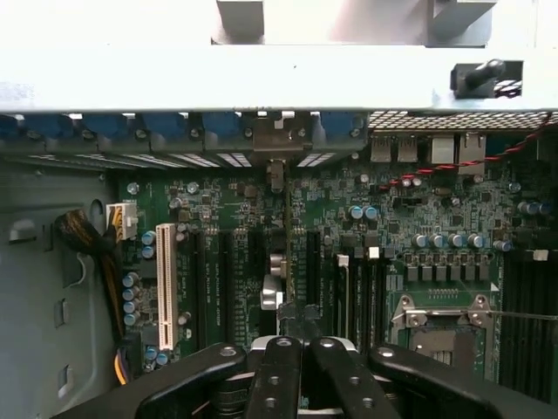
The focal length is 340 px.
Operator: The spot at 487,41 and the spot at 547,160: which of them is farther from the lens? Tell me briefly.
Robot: The spot at 487,41 is further.
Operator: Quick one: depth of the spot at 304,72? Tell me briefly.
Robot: I'd estimate 8.8 cm.
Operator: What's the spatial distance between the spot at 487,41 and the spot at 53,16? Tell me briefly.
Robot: I'd say 32.0 cm.
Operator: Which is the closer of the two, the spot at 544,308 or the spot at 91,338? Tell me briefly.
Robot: The spot at 91,338 sits closer.
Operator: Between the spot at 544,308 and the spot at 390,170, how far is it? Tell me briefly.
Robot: The distance is about 15.3 cm.
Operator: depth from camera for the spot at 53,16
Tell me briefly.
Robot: Approximately 24.7 cm.
